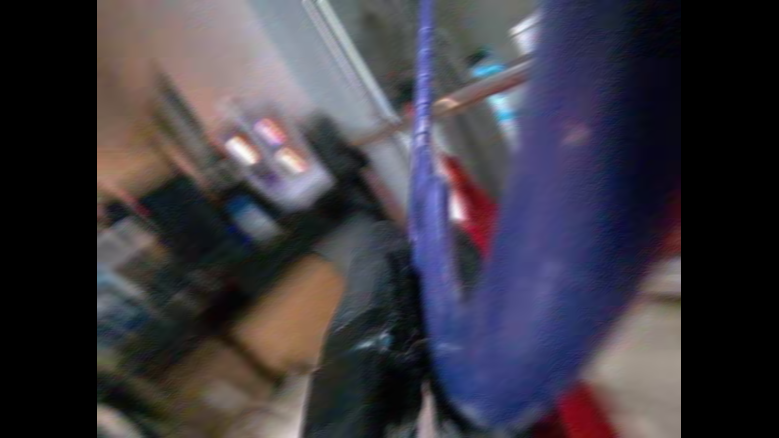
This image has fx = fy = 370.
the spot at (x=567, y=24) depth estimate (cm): 6.1
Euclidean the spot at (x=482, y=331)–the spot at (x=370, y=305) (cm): 2.1
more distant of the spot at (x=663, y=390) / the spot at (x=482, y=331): spot at (x=663, y=390)
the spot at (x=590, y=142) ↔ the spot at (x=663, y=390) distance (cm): 104.3
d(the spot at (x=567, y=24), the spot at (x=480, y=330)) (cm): 5.5
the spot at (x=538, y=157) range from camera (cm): 6.0
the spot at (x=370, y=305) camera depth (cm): 6.4
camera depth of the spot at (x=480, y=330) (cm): 6.7
